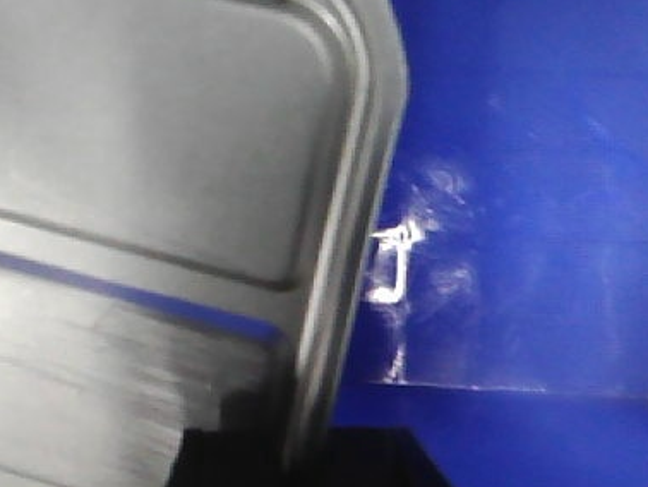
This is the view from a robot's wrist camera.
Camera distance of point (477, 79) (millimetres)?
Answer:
337
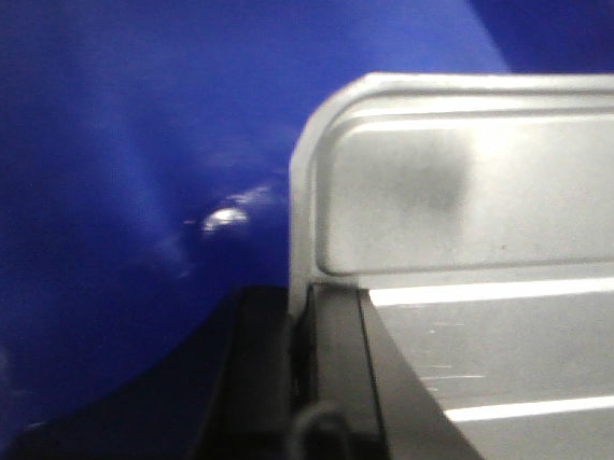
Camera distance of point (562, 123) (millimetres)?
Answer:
117
